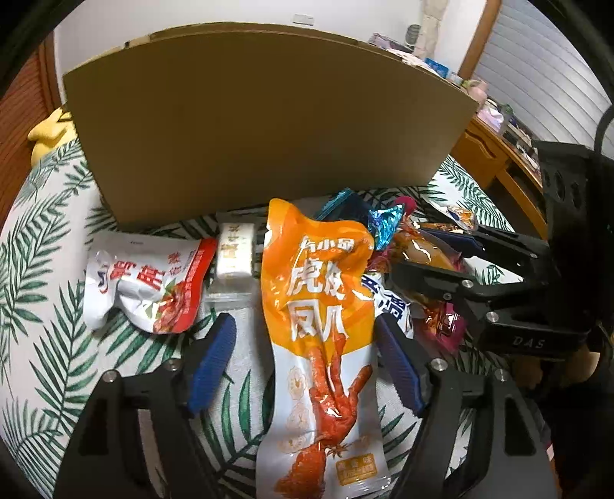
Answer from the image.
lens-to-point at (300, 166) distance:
152 millimeters.
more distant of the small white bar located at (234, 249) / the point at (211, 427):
The small white bar located at (234, 249).
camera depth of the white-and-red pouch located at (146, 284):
107 millimeters.
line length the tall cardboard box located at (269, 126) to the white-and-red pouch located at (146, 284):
110 millimeters.
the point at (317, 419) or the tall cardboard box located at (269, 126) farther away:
The tall cardboard box located at (269, 126).
